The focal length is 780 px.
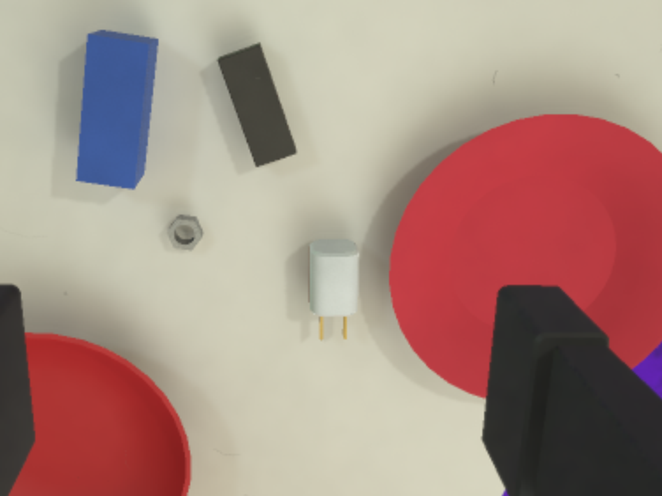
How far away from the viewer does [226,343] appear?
1.406ft

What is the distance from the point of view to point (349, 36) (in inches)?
14.97

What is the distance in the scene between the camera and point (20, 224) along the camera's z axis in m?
0.398

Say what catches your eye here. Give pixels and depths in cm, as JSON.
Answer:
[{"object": "plate", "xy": [543, 229], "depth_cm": 41.6}, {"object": "nut", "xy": [178, 240], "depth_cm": 40.2}, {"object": "charger", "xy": [333, 280], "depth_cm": 39.4}, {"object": "block", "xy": [257, 104], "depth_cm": 37.1}, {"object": "bowl", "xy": [87, 468], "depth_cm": 44.3}]

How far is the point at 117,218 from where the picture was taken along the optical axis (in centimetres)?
40.1

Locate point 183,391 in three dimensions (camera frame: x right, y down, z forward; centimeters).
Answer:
(-8.3, 8.1, 43.6)

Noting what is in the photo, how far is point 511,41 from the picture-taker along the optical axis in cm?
38.7

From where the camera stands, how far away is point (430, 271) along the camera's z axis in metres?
0.413

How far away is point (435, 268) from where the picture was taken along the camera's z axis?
0.414 metres

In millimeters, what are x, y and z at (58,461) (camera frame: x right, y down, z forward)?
(-157, 123, 441)

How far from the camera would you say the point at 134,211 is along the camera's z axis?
1.313 ft
